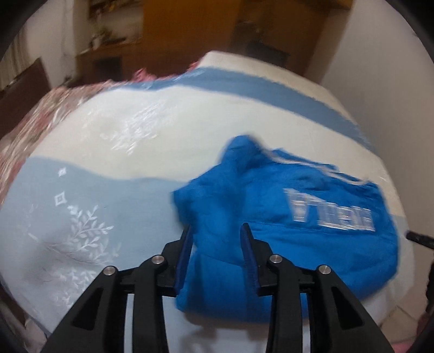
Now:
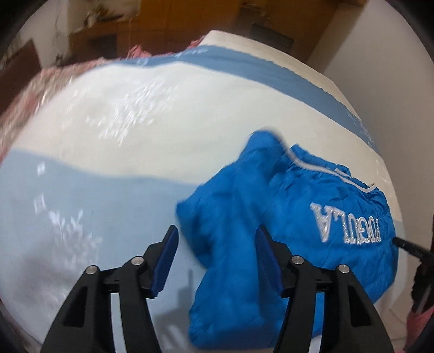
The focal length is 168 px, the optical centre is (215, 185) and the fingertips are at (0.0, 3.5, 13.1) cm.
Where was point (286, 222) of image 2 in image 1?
[259, 207]
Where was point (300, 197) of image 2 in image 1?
[276, 186]
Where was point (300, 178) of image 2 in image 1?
[276, 171]
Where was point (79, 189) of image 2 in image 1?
[95, 188]
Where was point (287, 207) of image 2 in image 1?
[261, 194]
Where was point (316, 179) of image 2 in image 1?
[293, 171]
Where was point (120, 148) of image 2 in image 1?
[130, 156]
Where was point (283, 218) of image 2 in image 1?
[255, 203]
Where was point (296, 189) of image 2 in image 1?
[271, 180]
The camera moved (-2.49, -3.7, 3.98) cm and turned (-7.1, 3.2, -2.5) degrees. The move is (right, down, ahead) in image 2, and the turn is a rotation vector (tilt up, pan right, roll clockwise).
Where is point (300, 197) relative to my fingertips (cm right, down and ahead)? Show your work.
Match in image 1: (276, 186)
Lens distortion: too large to triangulate
Depth ≈ 18.5 cm
Right of the camera ≈ 10.3 cm
Down from the camera ≈ 1.5 cm
From the fingertips = (right, down, depth) - fingertips = (10.3, 1.5, 18.5) - (0.0, 3.5, 13.1) = (10.3, -2.0, 5.4) cm
Is that point where the fingertips would close? no
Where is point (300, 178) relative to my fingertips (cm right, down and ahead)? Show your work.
Match in image 1: (276, 171)
Lens distortion: too large to triangulate
Depth ≈ 20.4 cm
Right of the camera ≈ 11.3 cm
Down from the camera ≈ -0.9 cm
From the fingertips = (right, down, depth) - fingertips = (11.3, -0.9, 20.4) - (0.0, 3.5, 13.1) = (11.3, -4.4, 7.3) cm
Is that point where the fingertips would close? no
